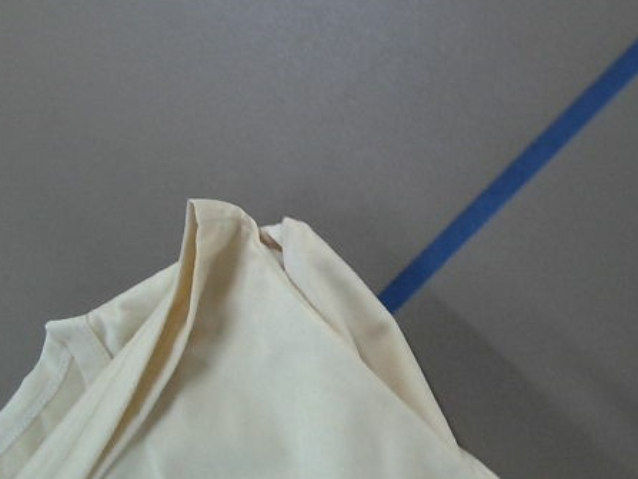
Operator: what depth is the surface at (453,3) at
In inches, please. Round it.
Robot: 11 inches.
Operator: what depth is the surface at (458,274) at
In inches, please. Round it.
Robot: 10 inches.
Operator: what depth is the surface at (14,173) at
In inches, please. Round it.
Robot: 13 inches.
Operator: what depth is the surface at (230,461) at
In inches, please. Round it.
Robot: 10 inches.
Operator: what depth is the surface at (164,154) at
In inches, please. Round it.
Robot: 12 inches.
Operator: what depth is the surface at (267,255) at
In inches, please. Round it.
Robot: 11 inches.
